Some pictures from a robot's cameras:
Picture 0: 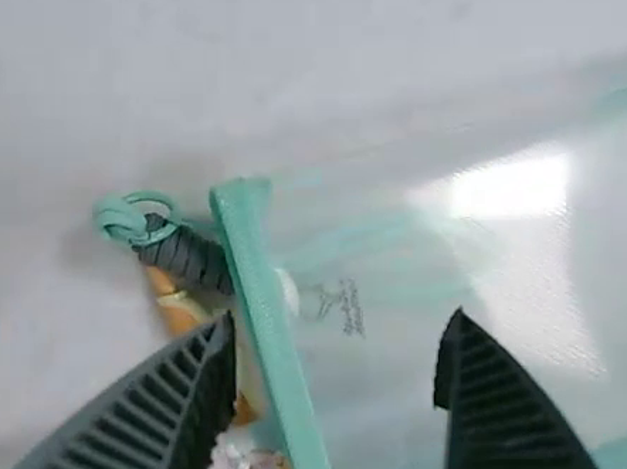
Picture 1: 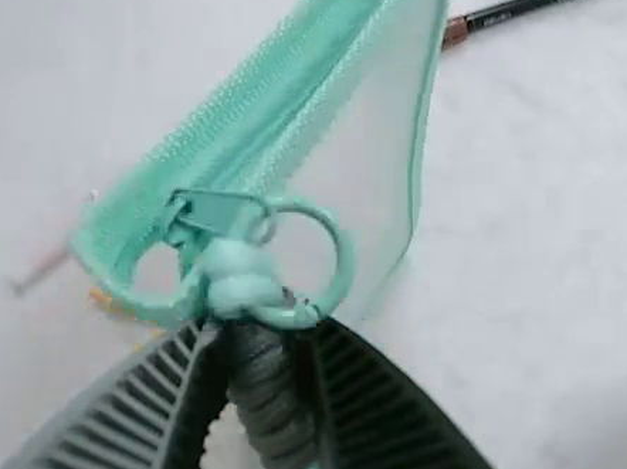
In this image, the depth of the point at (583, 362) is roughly 31.3 cm.
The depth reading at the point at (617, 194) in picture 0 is 24.5 cm.
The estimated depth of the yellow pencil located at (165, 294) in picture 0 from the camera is 21.1 cm.
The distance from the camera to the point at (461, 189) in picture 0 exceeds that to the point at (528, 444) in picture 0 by 14.1 cm.
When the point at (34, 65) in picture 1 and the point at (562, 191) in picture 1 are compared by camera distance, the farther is the point at (34, 65) in picture 1.
